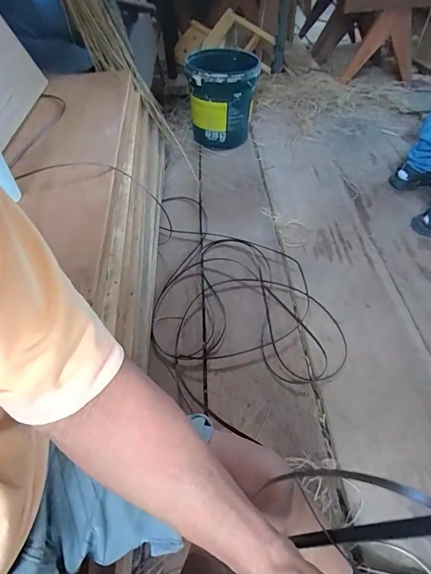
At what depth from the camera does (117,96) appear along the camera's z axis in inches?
48.93

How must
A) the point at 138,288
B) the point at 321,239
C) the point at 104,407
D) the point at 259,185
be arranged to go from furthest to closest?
1. the point at 259,185
2. the point at 321,239
3. the point at 138,288
4. the point at 104,407

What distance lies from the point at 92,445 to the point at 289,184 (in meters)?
1.33

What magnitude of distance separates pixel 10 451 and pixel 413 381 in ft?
2.79

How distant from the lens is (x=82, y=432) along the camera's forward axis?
0.27 m

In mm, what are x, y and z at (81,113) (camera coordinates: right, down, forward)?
(-448, -582, 1200)

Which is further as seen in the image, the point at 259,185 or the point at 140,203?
the point at 259,185

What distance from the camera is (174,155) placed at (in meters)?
1.53

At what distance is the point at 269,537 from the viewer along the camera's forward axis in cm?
27.1

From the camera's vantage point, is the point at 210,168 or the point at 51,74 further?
the point at 210,168

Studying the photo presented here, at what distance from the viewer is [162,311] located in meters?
1.02

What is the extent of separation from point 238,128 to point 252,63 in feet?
0.95

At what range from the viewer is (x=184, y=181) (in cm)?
147.6

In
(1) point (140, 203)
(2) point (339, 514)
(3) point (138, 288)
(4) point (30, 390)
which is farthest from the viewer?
(1) point (140, 203)

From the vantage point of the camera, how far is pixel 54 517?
13.58 inches

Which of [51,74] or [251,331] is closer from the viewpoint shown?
[251,331]

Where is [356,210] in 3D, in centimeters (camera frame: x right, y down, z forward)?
(52.0, -28.2, 131.8)

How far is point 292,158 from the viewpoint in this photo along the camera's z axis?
5.200 feet

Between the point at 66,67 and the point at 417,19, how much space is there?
198.0cm

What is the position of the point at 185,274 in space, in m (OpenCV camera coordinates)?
(-0.094, -0.037, 1.114)

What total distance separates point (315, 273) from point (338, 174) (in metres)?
0.59

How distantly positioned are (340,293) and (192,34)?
2.26 metres

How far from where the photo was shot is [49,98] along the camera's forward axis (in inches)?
46.35
